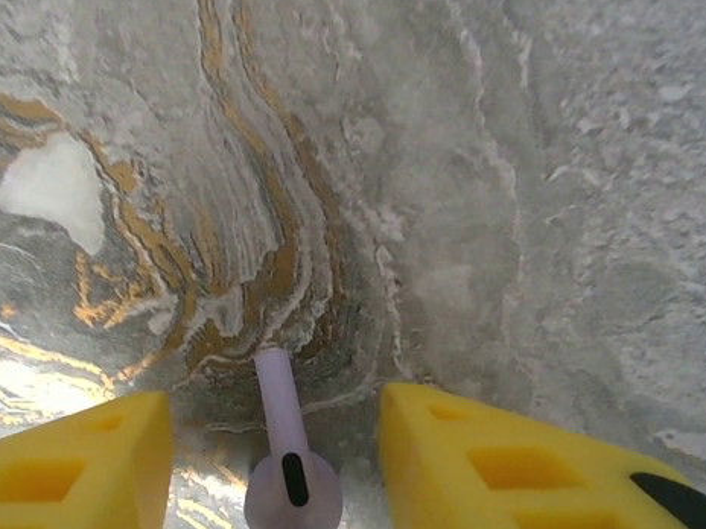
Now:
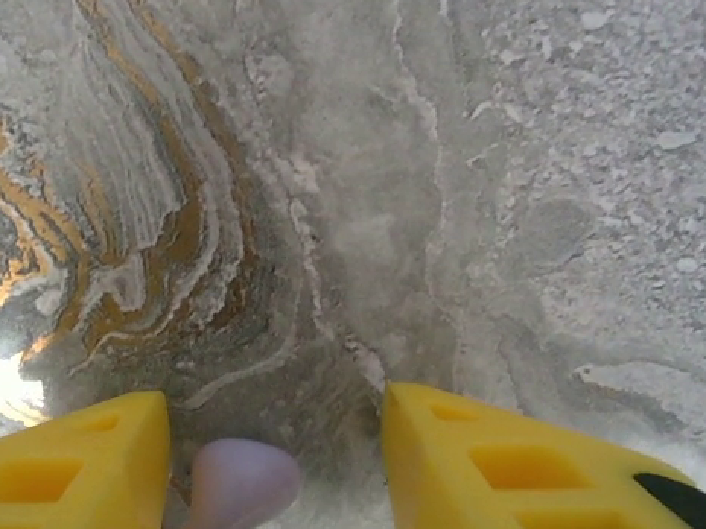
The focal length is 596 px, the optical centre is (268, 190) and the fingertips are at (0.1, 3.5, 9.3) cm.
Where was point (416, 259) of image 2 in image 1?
[493, 309]
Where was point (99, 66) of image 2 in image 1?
[217, 122]
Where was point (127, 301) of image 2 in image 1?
[226, 328]
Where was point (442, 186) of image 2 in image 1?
[520, 242]
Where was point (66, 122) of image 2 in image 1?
[186, 168]
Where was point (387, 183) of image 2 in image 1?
[467, 236]
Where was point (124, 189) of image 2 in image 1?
[230, 228]
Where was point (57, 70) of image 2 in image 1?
[182, 125]
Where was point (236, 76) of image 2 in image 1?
[334, 135]
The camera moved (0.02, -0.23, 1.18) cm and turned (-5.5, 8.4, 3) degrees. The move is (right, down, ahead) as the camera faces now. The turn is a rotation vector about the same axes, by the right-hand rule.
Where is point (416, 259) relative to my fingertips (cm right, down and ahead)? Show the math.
Same point in image 1: (493, 309)
Lens distortion: small
Corrected for the turn = (493, 309) rotated by (5.5, -8.4, -3) degrees = (400, 238)
Shift in y = 238 - 259 = -21 px
Pixels from centre = 238 - 190 = 48 px
Depth = (focal length × move down - pixels from centre × move ahead) / shift = (596 × (-0.23) - 48 × 1.18) / (-21) = (-137.08 - 56.64) / (-21) = -193.72 / (-21) = 9.2 cm
Right of the camera = (x - centre x) × depth / focal length = (416 - 268) × 9.2 / 596 = 2.3 cm
Down from the camera = (y - centre y) × depth / focal length = (259 - 190) × 9.2 / 596 = 1.1 cm
From the fingertips = (right, down, depth) - fingertips = (2.3, 1.1, 9.2) - (0.1, 3.5, 9.3) = (2.2, -2.4, -0.1) cm
Between the fingers? no
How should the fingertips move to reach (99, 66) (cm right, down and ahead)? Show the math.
Same point in image 1: (217, 122)
Lens distortion: small
Corrected for the turn = (217, 122) rotated by (5.5, -8.4, -3) degrees = (120, 66)
Shift in x = 120 - 99 = 21 px
Pixels from centre = 120 - 268 = -148 px
Depth = (focal length × move right - pixels from centre × move ahead) / shift = (596 × 0.02 - (-148) × 1.18) / 21 = (11.92 - (-174.64)) / 21 = 186.56 / 21 = 8.9 cm
Right of the camera = (x - centre x) × depth / focal length = (99 - 268) × 8.9 / 596 = -2.5 cm
Down from the camera = (y - centre y) × depth / focal length = (66 - 190) × 8.9 / 596 = -1.9 cm
From the fingertips = (right, down, depth) - fingertips = (-2.5, -1.9, 8.9) - (0.1, 3.5, 9.3) = (-2.6, -5.4, -0.4) cm
Between the fingers? no
